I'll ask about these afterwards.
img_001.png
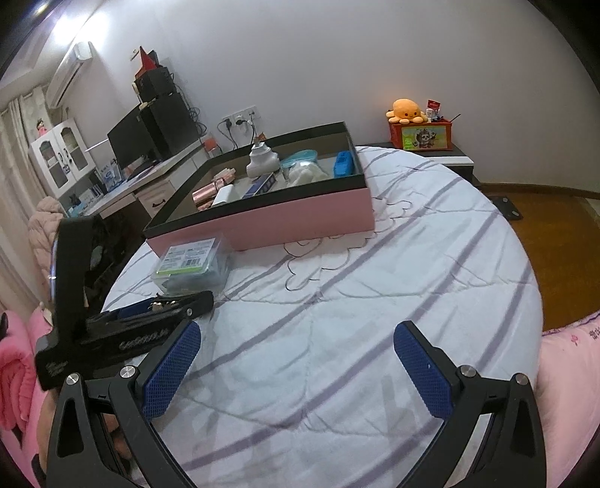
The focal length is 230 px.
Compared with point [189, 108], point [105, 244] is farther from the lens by 0.275 meters.
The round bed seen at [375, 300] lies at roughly 0.161 meters from the camera.
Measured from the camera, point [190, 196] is 0.364 meters away.
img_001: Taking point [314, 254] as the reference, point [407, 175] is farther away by 0.048 meters.
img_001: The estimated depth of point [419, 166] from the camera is 0.275 meters.
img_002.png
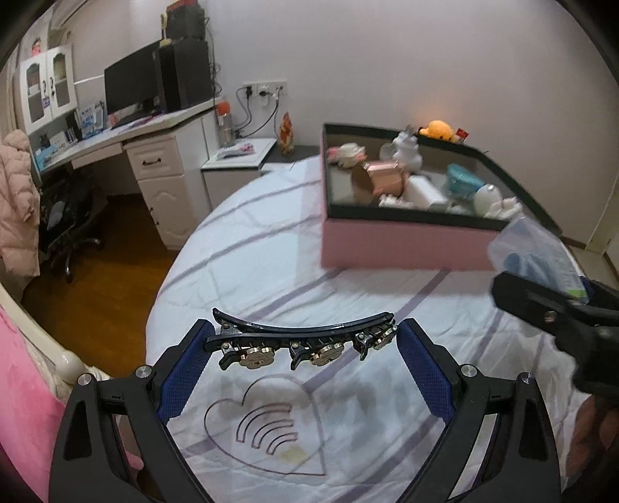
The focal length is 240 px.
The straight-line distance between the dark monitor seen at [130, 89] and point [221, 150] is 0.760 meters.
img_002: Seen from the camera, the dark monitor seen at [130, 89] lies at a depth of 0.866 meters.
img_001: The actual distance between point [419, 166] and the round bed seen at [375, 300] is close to 0.228 meters.
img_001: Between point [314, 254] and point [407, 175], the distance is 0.174 meters.
